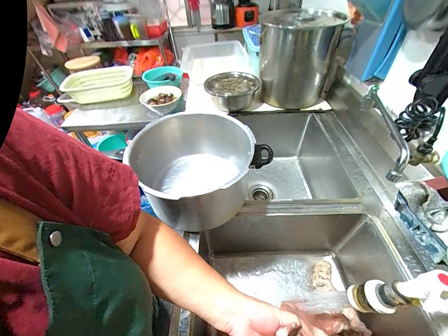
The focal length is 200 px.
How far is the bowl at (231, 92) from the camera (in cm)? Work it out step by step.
Endpoints: (203, 85), (260, 85)
Actual size: about 25.0 cm
Apparent size = 260 - 203 = 57 px
Depth = focal length * actual size / apparent size = 200 * 25.0 / 57 = 87.7 cm
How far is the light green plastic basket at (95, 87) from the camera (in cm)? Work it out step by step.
Endpoints: (60, 90), (132, 80)
Actual size: about 43.3 cm
Apparent size = sqrt((132 - 60)^2 + (90 - 80)^2) = 73 px
Depth = focal length * actual size / apparent size = 200 * 43.3 / 73 = 118.6 cm
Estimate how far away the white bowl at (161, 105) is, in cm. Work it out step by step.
Endpoints: (139, 97), (180, 97)
Actual size: about 20.4 cm
Apparent size = 180 - 139 = 41 px
Depth = focal length * actual size / apparent size = 200 * 20.4 / 41 = 99.5 cm
